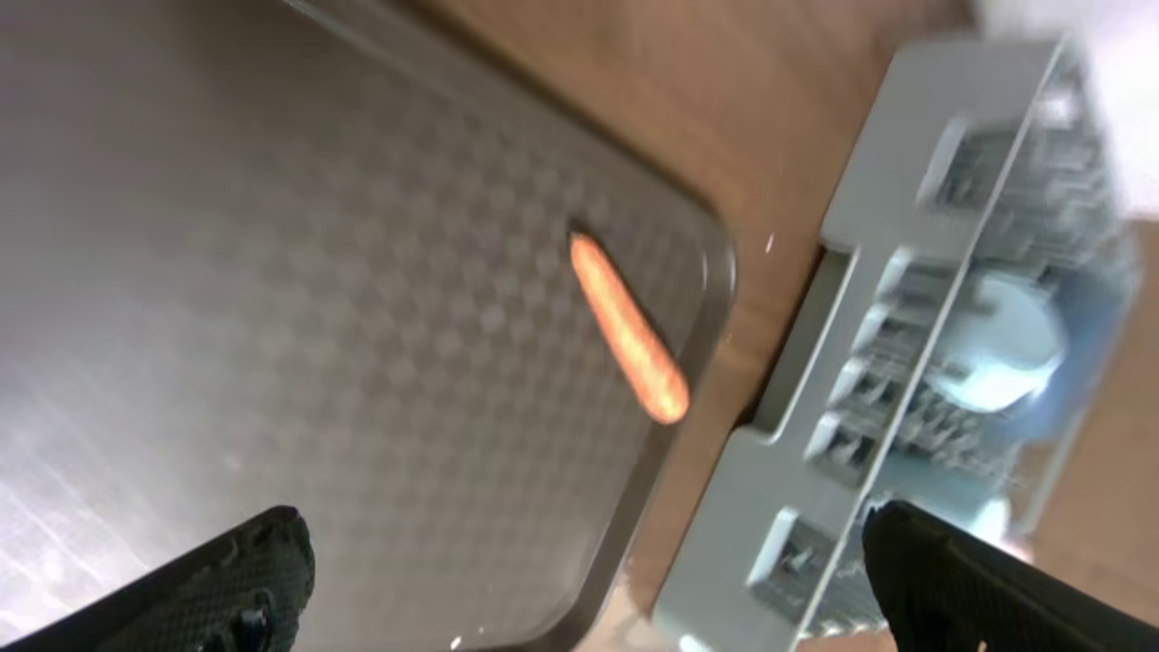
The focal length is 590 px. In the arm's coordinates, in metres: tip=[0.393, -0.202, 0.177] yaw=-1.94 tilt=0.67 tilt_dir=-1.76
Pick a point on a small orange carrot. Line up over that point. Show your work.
Small orange carrot: at (645, 361)
Spot straight below the gripper: (296, 288)
Gap right in the picture ≈ 0.169 m
Gap up in the picture ≈ -0.065 m
Picture right, in the arm's axes = (cos(yaw), sin(yaw)) = (cos(-1.94), sin(-1.94)) = (-0.361, -0.933)
Picture up, in the arm's axes = (-sin(yaw), cos(yaw)) = (0.933, -0.361)
Move = gap right * picture right + gap up * picture up = 0.169 * (-0.361, -0.933) + (-0.065) * (0.933, -0.361) = (-0.122, -0.134) m
Goal = tip + move = (0.393, -0.202) + (-0.122, -0.134) = (0.271, -0.336) m
Length of the move = sqrt((-0.122)^2 + (-0.134)^2) = 0.181 m
Lined up already (within 0.02 m)? 0.181 >= 0.02, so no
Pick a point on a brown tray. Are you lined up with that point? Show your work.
Brown tray: at (299, 334)
Spot straight below the gripper: (296, 288)
Gap right in the picture ≈ -0.001 m
Gap up in the picture ≈ -0.019 m
Picture right, in the arm's axes = (cos(yaw), sin(yaw)) = (cos(-1.94), sin(-1.94)) = (-0.361, -0.933)
Picture up, in the arm's axes = (-sin(yaw), cos(yaw)) = (0.933, -0.361)
Move = gap right * picture right + gap up * picture up = -0.001 * (-0.361, -0.933) + (-0.019) * (0.933, -0.361) = (-0.017, 0.008) m
Goal = tip + move = (0.393, -0.202) + (-0.017, 0.008) = (0.376, -0.194) m
Length of the move = sqrt((-0.017)^2 + 0.008^2) = 0.019 m
Lined up (within 0.02 m)? 0.019 < 0.02, so yes
